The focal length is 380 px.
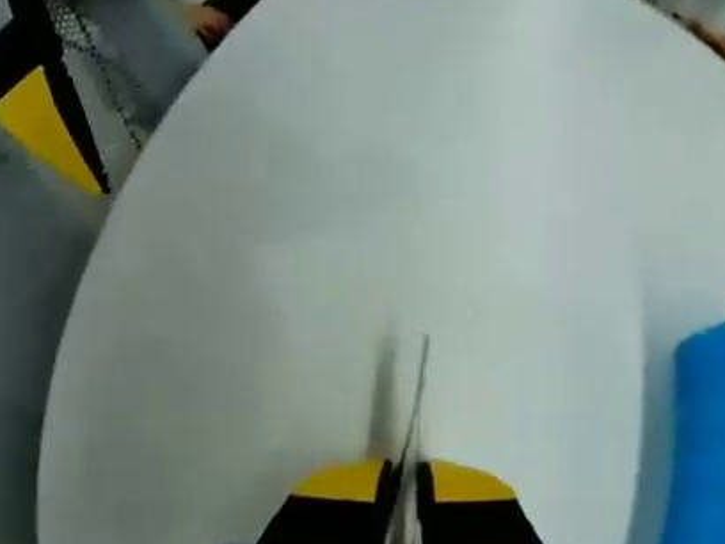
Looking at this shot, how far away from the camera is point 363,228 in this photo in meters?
0.154

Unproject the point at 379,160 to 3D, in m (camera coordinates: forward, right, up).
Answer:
(0.167, 0.007, 0.051)

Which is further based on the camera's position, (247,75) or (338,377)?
(247,75)

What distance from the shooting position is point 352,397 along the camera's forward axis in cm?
13.0

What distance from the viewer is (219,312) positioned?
13.7cm

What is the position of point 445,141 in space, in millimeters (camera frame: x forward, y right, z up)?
(175, 40, 65)

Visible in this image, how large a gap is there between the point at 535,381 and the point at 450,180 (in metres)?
0.097

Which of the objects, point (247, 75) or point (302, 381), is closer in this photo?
point (302, 381)

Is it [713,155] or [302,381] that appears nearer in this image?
[302,381]

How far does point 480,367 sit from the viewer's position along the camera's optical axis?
0.449 feet

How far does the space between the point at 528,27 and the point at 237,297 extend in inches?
11.37

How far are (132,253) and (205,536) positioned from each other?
118mm

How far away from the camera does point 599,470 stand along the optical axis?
0.123 metres

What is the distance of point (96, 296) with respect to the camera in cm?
13.4

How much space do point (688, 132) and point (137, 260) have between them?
40.3cm

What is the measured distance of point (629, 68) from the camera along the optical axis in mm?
237

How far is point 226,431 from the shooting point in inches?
4.79

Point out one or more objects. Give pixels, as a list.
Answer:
- tweezers (407,495)
